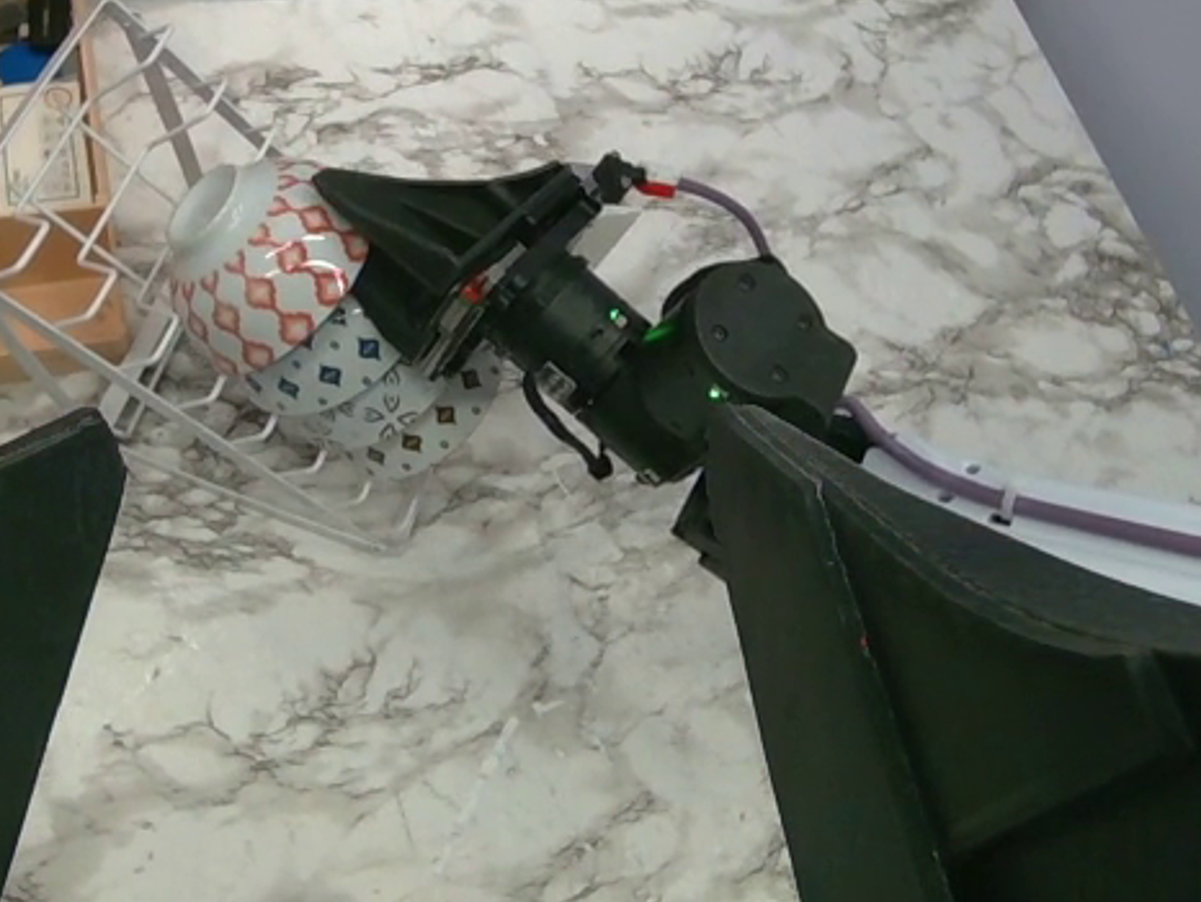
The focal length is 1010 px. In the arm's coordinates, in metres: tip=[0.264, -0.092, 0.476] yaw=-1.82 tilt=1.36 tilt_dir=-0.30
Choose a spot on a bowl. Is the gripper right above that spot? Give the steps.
Bowl: pixel (264, 261)
Where the gripper would land: (269, 716)
Offset right in the image ≈ -0.024 m
Offset up in the image ≈ 0.169 m
Image right, in the arm's axes = (cos(yaw), sin(yaw)) = (cos(-1.82), sin(-1.82)) = (-0.247, -0.969)
Image up, in the arm's axes = (-sin(yaw), cos(yaw)) = (0.969, -0.247)
Move = offset right × image right + offset up × image up = -0.024 × (-0.247, -0.969) + 0.169 × (0.969, -0.247) = (0.170, -0.018) m
Target = tip + move = (0.264, -0.092) + (0.170, -0.018) = (0.434, -0.110) m
Distance to move = √(0.170² + (-0.018)²) = 0.171 m
Lined up (within 0.02 m)? 0.171 ≥ 0.02, so no
